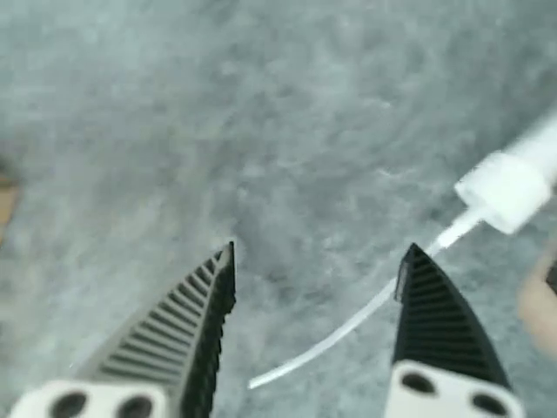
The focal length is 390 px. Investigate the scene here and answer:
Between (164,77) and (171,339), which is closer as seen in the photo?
(171,339)

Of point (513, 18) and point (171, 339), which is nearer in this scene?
point (171, 339)

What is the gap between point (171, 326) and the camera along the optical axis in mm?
94

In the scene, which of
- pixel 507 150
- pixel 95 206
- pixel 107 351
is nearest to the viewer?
pixel 107 351

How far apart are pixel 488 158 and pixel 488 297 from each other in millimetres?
53

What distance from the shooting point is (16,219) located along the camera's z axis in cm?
17.0

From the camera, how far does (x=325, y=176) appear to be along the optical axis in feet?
0.506

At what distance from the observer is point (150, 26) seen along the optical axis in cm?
16.2

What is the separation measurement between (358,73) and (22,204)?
151 mm

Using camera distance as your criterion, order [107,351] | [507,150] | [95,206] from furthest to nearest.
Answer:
[95,206] → [507,150] → [107,351]

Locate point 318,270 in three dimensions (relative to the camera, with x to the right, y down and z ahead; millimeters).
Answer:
(16, 24, 155)

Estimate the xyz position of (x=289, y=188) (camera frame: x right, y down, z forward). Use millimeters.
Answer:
(5, -9, 156)

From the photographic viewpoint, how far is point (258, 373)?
159 millimetres

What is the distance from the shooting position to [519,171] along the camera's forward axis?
12.9 cm

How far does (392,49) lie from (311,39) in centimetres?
3.1

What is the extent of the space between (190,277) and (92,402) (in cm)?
4.5

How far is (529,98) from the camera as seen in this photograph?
14.5 centimetres

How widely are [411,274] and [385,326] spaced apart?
0.048 m

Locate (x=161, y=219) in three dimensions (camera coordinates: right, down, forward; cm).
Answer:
(-4.8, 0.4, 16.3)

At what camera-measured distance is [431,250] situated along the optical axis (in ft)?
0.493

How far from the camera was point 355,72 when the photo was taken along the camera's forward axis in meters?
0.152

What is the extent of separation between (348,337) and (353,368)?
0.012 meters

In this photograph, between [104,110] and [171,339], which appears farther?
[104,110]
